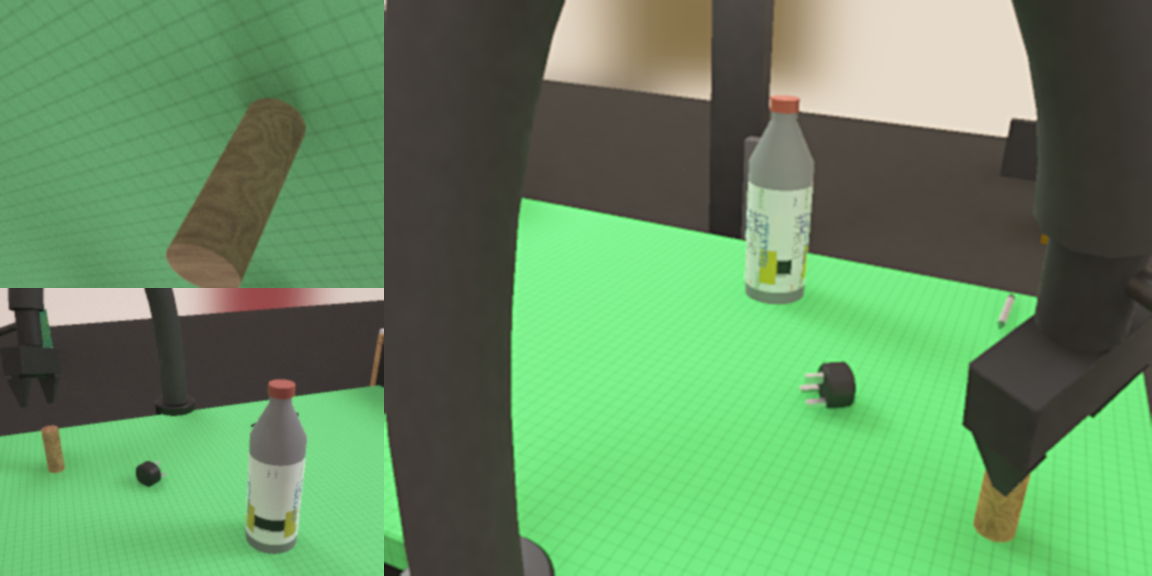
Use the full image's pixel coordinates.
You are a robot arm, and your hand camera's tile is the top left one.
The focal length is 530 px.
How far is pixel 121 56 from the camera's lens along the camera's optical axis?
0.247 metres

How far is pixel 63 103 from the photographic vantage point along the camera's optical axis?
292mm

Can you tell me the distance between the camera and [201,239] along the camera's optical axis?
0.587 ft

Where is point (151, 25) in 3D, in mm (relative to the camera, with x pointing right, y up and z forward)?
(-17, 50, 226)

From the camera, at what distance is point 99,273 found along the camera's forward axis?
16.86 inches

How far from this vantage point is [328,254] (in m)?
0.286

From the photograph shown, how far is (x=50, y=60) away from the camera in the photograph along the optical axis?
0.272m

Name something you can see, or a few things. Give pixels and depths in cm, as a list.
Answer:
- cylinder (237,197): 19.0 cm

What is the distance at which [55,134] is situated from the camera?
316mm

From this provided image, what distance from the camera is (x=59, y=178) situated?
0.350 meters

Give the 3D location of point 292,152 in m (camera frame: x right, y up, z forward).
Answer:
(0.041, -0.004, 0.215)
